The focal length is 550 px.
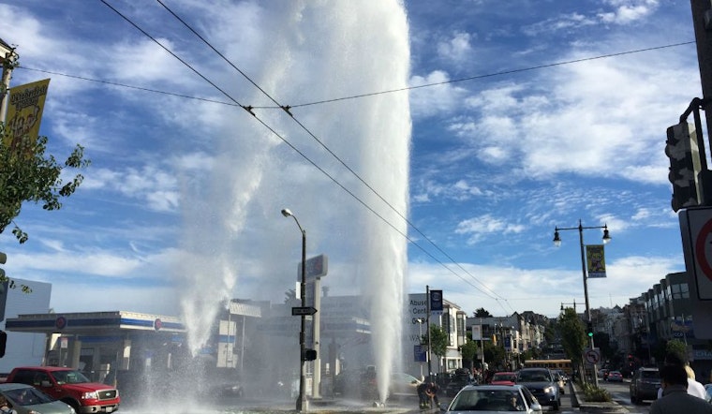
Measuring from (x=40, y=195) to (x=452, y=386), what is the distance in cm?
3227

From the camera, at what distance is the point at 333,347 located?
49.2 meters

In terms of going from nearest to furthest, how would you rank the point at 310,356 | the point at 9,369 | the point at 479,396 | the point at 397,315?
the point at 479,396, the point at 310,356, the point at 397,315, the point at 9,369

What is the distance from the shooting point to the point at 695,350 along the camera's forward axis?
240 ft

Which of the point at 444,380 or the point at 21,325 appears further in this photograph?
the point at 21,325

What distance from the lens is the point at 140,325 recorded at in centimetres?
4956

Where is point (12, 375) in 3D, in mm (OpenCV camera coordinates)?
(-12954, 6344, 20594)

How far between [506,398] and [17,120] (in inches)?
501

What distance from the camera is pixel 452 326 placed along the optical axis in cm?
7888

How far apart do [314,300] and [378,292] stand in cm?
413

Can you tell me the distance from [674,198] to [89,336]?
61890 millimetres

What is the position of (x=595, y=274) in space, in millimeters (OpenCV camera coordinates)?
(13046, 3702, 29750)

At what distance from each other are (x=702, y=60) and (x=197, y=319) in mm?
49595

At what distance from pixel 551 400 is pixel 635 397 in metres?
10.7

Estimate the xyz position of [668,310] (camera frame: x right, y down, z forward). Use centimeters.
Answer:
(4504, 1492, 7869)

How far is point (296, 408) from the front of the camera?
23.8m

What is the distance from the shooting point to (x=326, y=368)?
57.4 metres

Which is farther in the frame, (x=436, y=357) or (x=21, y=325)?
(x=436, y=357)

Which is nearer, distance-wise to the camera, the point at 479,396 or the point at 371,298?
the point at 479,396

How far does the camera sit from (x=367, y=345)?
64688 mm

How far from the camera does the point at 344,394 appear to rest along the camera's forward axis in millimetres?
36375

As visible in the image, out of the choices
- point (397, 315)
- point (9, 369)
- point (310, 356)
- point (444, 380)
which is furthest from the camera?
point (9, 369)

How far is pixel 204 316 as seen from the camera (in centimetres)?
4950
